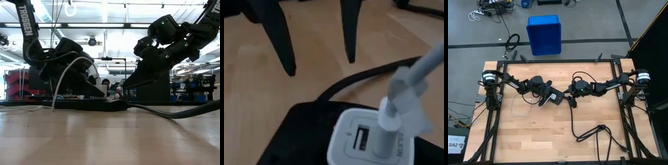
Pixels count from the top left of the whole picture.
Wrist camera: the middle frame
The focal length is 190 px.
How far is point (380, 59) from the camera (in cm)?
25.1
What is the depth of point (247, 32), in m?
0.348
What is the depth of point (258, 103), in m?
0.204
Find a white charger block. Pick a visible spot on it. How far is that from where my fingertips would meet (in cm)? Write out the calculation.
Where the fingertips would meet: at (362, 138), depth ~ 11.0 cm
White charger block: at (369, 153), depth ~ 7.3 cm
Forward = object depth - fingertip depth = 7.3 - 11.0 = -3.7 cm
Right of the fingertips ~ 0.0 cm
Down from the fingertips ~ 0.0 cm
Total distance = sqrt(forward**2 + right**2 + down**2) = sqrt((-3.7)**2 + 0.0**2 + 0.0**2) = 3.7 cm
